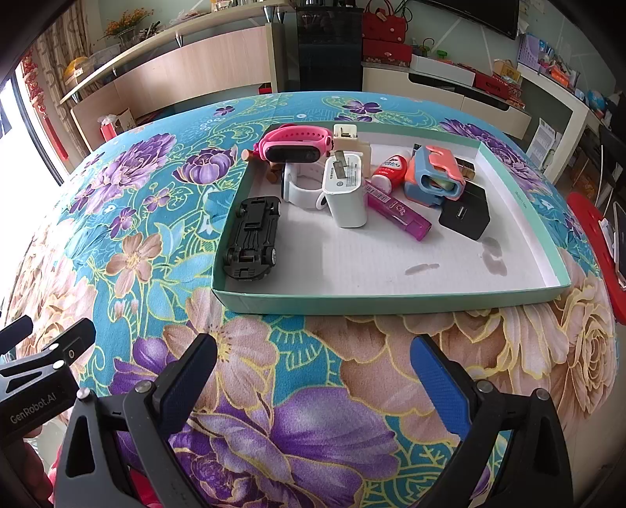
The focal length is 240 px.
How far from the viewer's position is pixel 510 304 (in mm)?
140

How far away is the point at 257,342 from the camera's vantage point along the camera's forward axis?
0.483 feet

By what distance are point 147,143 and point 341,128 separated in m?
0.386

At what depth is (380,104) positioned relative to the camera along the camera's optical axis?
1.124 feet

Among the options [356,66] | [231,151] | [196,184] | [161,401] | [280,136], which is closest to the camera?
[161,401]

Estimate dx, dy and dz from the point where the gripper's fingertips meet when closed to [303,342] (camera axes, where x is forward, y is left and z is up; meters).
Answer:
(0.017, 0.006, -0.010)

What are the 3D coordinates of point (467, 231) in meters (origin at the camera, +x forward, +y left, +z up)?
(0.179, -0.138, 0.033)

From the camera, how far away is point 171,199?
9.15 inches

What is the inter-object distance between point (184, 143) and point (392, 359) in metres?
0.399

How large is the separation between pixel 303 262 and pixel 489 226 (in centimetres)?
18.8

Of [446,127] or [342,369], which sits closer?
[342,369]

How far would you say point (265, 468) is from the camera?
4.03 inches

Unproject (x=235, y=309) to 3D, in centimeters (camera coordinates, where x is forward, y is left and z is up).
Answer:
(15.1, 5.1, -2.7)

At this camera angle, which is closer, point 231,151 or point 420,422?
point 420,422

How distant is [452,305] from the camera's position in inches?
5.42

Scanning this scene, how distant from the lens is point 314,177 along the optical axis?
0.731ft

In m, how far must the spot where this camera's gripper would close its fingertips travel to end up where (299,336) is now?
0.023

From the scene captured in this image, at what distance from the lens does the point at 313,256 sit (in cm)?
17.9

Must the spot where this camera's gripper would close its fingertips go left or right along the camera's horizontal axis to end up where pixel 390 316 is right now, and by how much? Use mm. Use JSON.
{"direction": "right", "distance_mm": 52}

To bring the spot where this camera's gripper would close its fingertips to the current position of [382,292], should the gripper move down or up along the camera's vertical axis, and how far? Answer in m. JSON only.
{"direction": "up", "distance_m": 0.020}

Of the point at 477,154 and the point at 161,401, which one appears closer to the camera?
the point at 161,401

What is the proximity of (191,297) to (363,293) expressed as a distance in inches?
4.99

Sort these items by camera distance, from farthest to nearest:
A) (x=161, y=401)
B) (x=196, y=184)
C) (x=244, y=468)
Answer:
1. (x=196, y=184)
2. (x=244, y=468)
3. (x=161, y=401)

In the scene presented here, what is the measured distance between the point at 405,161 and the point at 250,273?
0.189 m

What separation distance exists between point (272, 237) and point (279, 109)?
305mm

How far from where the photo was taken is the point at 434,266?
169 mm

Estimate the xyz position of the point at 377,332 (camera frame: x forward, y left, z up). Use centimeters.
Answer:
(14.8, -4.3, -4.1)
